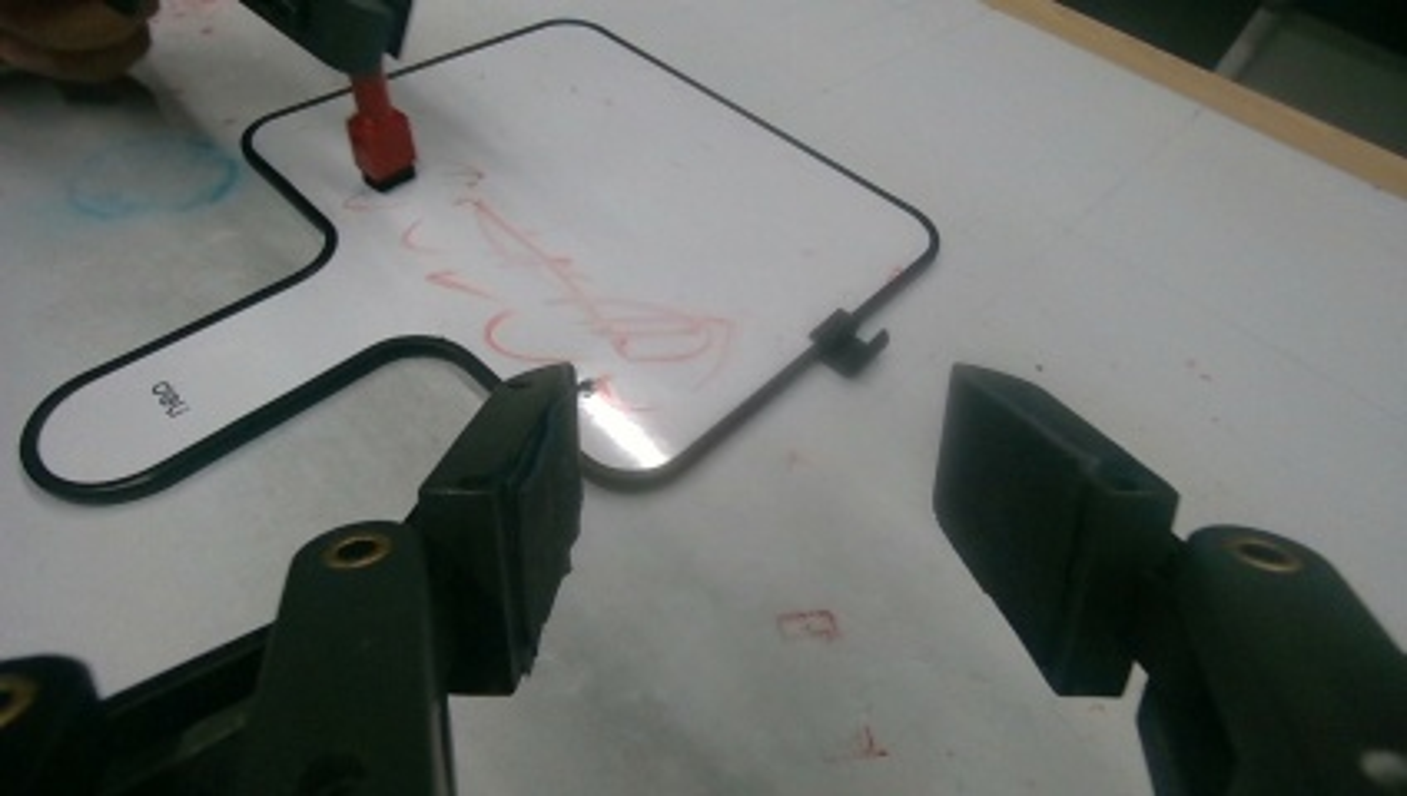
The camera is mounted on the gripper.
> the red-capped marker, width
About 1.8 cm
> Please tell me how long the red-capped marker is.
About 3.7 cm
> The whiteboard — depth?
About 23.6 cm
